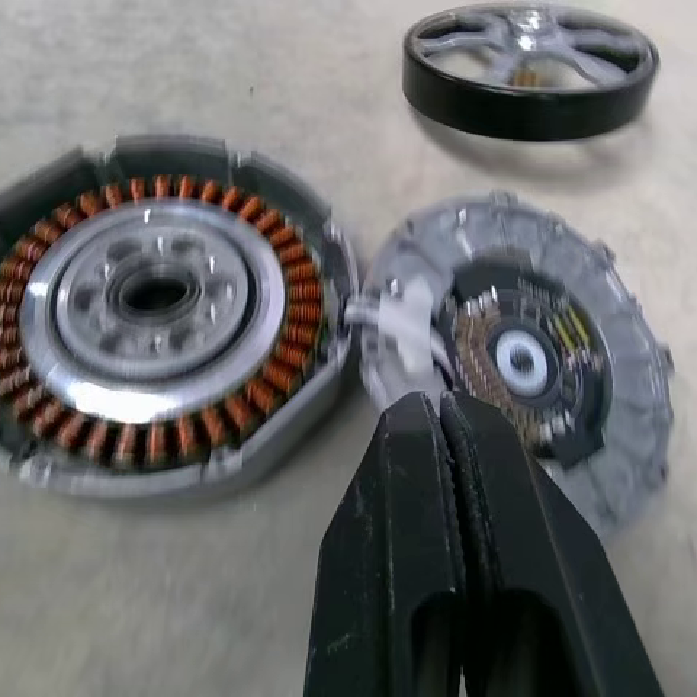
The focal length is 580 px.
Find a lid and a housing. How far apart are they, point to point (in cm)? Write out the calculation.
Lid: pixel (533, 362), depth ≈ 14.0 cm
Housing: pixel (141, 307), depth ≈ 13.1 cm
Gap in the image plane ≈ 9.2 cm
Depth gap = 14.0 − 13.1 = 0.9 cm
Total distance = √(gap in the image plane² + depth gap²) = √(9.2² + 0.9²) = 9.2 cm
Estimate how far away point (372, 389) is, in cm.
12.0
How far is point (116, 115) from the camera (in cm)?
18.0
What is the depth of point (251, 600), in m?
0.118
